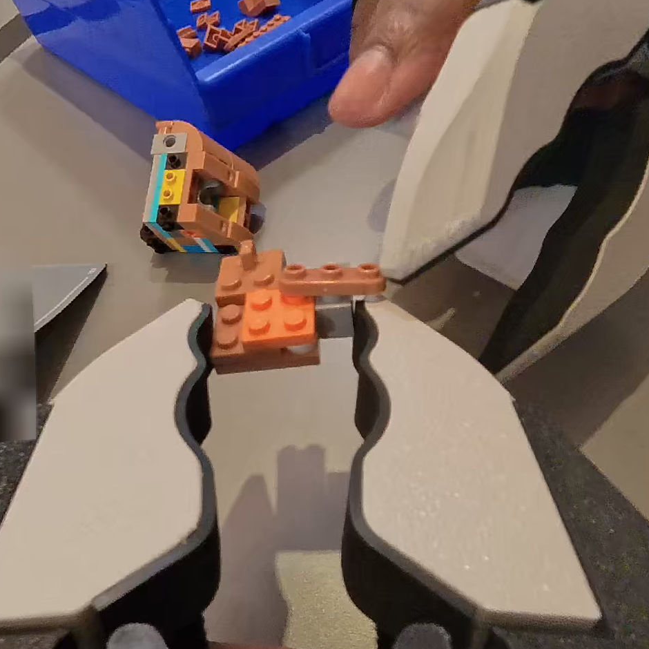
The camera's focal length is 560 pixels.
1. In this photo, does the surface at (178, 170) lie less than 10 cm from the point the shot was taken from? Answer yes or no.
No
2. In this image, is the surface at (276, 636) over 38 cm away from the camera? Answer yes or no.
No
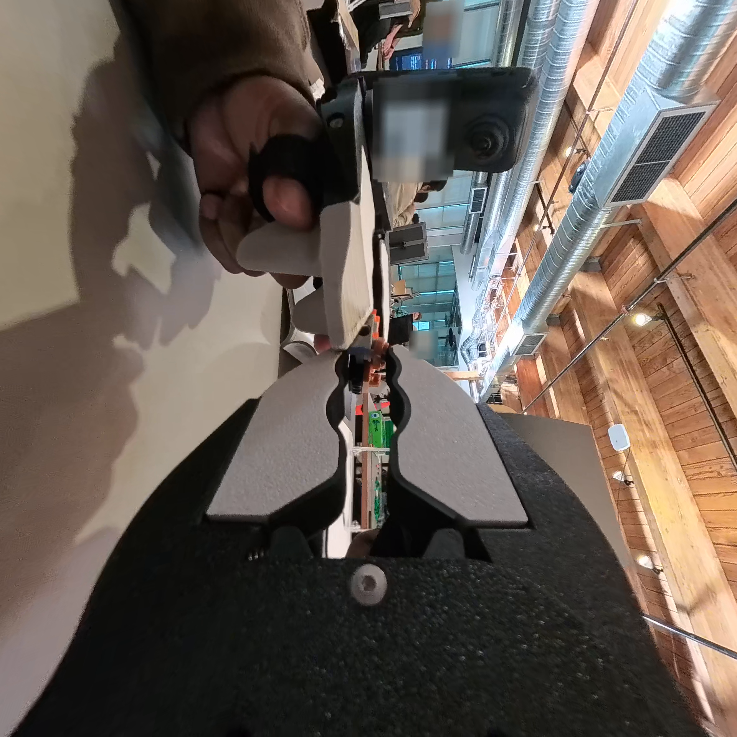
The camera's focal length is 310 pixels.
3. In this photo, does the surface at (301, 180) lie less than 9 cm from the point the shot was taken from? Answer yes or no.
No
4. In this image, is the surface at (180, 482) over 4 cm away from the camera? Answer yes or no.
Yes
